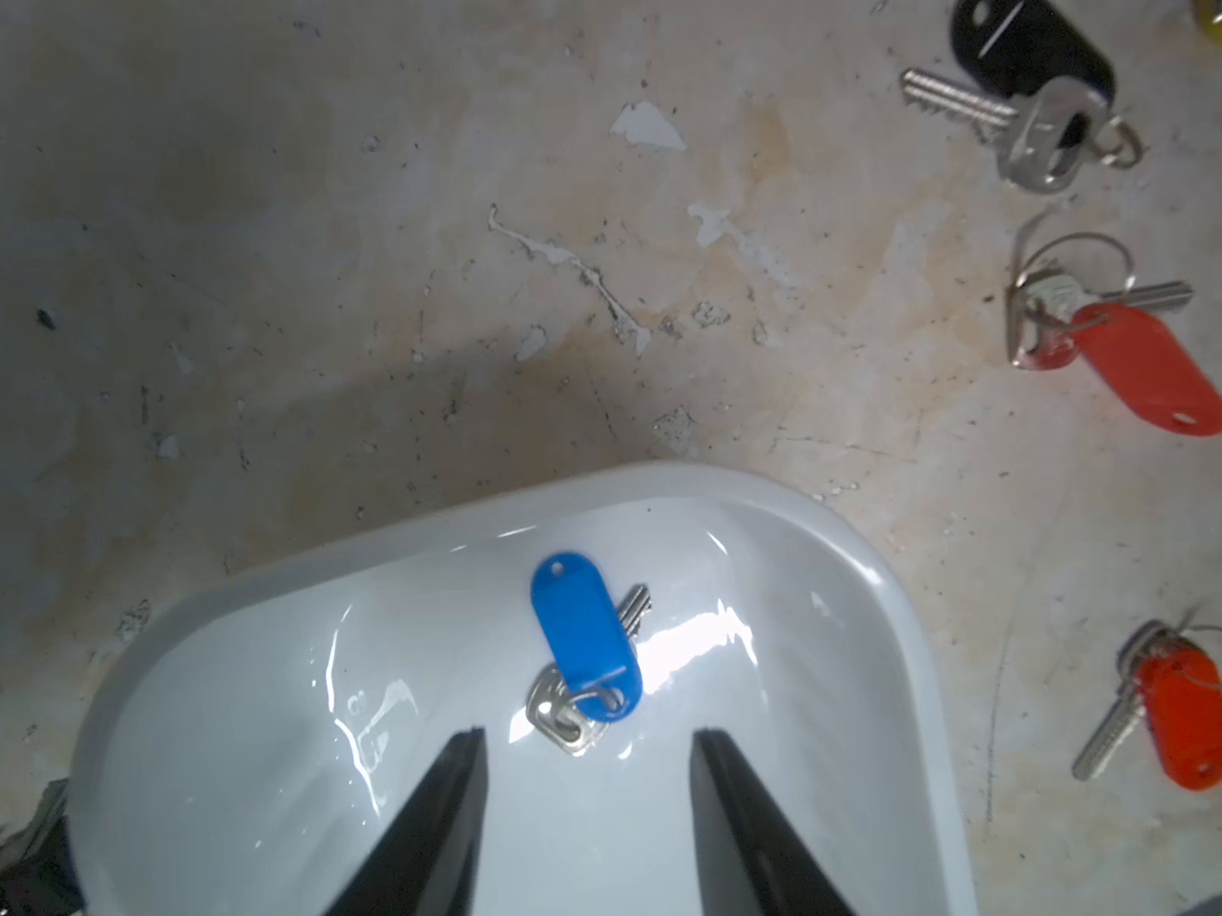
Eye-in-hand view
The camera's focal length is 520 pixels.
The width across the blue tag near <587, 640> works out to 22 mm.
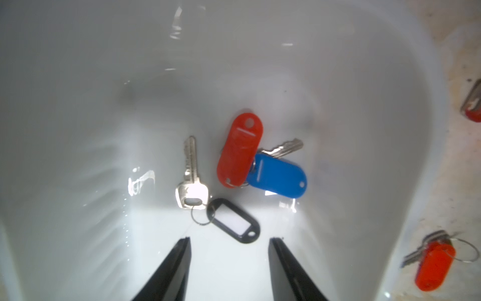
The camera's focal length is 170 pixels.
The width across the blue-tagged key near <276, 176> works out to 21 mm.
